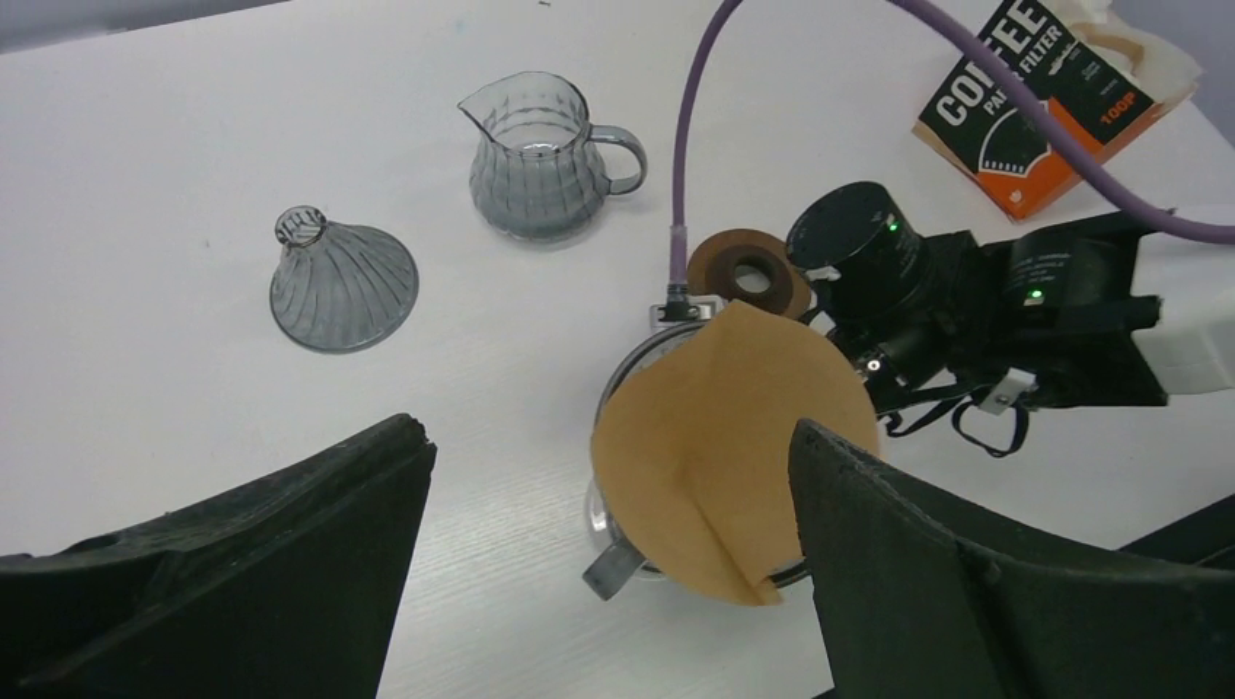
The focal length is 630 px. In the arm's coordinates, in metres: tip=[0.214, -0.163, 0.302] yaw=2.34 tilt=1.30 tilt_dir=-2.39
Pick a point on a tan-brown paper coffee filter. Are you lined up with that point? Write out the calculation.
Tan-brown paper coffee filter: at (701, 415)
Where the gripper would land if it went straight down: (588, 557)
Gap right in the image ≈ 0.037 m
Gap up in the image ≈ 0.028 m
Image right, in the arm's axes = (cos(yaw), sin(yaw)) = (cos(2.34), sin(2.34)) = (-0.696, 0.718)
Image up, in the arm's axes = (-sin(yaw), cos(yaw)) = (-0.718, -0.696)
Move = gap right × image right + gap up × image up = 0.037 × (-0.696, 0.718) + 0.028 × (-0.718, -0.696) = (-0.046, 0.007) m
Goal = tip + move = (0.214, -0.163) + (-0.046, 0.007) = (0.168, -0.156) m
Length of the move = √((-0.046)² + 0.007²) = 0.047 m
Lined up (within 0.02 m)? 0.047 ≥ 0.02, so no
